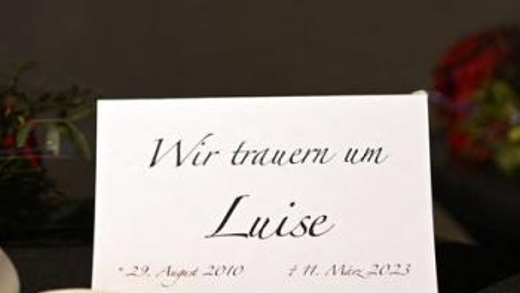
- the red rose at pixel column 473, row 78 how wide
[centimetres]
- Something like 6 cm.
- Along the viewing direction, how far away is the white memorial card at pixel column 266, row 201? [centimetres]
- That's 124 cm.
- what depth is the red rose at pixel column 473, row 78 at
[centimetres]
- That's 162 cm.
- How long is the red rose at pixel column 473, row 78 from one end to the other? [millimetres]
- Approximately 102 mm.
